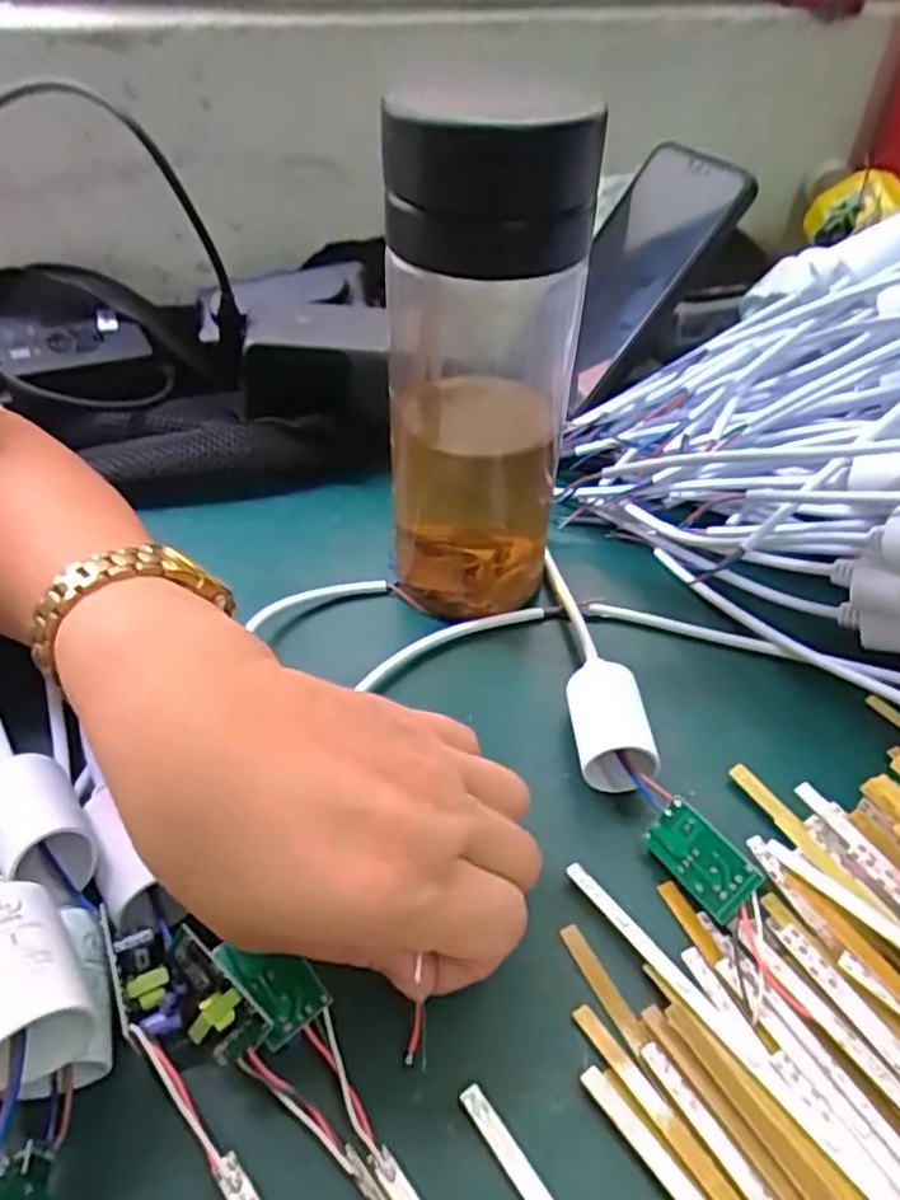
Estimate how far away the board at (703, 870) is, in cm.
25.8
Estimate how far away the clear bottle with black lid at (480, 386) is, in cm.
30.8
